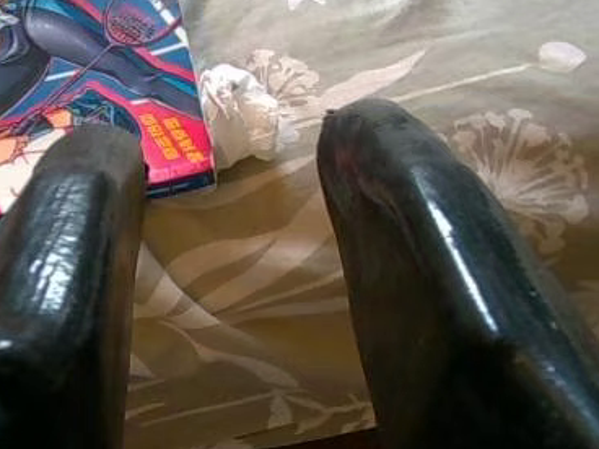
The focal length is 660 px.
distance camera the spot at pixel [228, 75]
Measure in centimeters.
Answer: About 29.7 cm from the camera.
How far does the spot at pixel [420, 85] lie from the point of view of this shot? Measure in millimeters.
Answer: Depth: 336 mm.
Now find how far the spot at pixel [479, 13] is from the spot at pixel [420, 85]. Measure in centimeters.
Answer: About 6.0 cm, straight-line.
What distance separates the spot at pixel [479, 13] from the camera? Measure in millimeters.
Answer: Looks like 359 mm.
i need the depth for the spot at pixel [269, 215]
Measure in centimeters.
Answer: Its depth is about 30.8 cm.
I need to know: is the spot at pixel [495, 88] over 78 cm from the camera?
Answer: no
